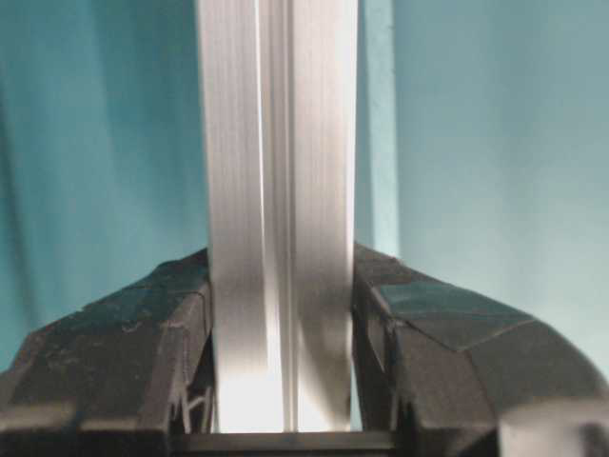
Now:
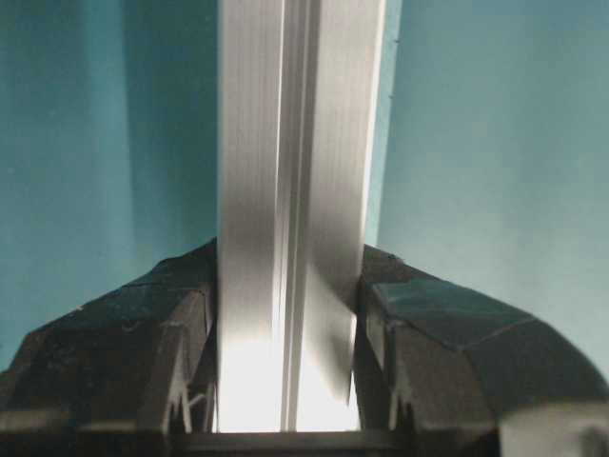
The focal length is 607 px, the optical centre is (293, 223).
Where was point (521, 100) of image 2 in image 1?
[480, 84]
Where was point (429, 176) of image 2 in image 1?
[424, 147]
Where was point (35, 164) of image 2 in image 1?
[153, 172]
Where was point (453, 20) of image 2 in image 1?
[422, 37]
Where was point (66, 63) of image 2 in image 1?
[170, 101]
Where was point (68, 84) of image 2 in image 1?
[172, 115]
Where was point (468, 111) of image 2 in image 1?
[444, 97]
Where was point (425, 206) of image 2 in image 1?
[425, 169]
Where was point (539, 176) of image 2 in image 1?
[503, 137]
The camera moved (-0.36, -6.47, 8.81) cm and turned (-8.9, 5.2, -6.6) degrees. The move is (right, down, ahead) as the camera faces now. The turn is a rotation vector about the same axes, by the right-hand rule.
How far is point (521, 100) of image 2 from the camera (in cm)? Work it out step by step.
Same point in image 1: (480, 84)
Lens distortion: small
Corrected for the turn = (480, 84) rotated by (8.9, -5.2, 6.6) degrees = (449, 6)
Parallax in y = 6 − 100 = -94 px
Pixels from centre = 6 − 223 = -217 px
Depth = (focal length × move down − pixels from centre × move ahead) ÷ parallax = (607 × (-6.47) − (-217) × 8.81) ÷ (-94) = (-3927.29 − (-1911.77)) ÷ (-94) = -2015.52 ÷ (-94) = 21.4 cm
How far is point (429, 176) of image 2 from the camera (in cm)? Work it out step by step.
Same point in image 1: (424, 147)
Lens distortion: small
Corrected for the turn = (424, 147) rotated by (8.9, -5.2, 6.6) degrees = (384, 64)
Parallax in y = 64 − 176 = -112 px
Pixels from centre = 64 − 223 = -159 px
Depth = (focal length × move down − pixels from centre × move ahead) ÷ parallax = (607 × (-6.47) − (-159) × 8.81) ÷ (-112) = (-3927.29 − (-1400.79)) ÷ (-112) = -2526.5 ÷ (-112) = 22.6 cm
